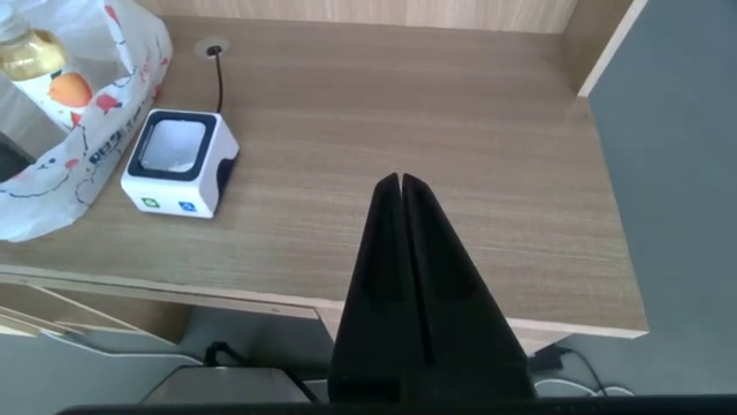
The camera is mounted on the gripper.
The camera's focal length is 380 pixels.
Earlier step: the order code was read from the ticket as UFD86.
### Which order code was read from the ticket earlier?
The order code read from the ticket was UFD86.

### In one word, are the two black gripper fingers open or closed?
Closed

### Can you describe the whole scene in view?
A wood-grain counter holds a small white device with a black-framed top and, at the left, a printed white plastic bag with a bottle inside. Black gripper fingers reach in from the bottom, and a grey floor with some cables is visible around the counter.

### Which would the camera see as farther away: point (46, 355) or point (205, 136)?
Point (46, 355)

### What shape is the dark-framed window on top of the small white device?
It is a square with rounded corners.

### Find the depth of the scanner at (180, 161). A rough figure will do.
Around 16 inches

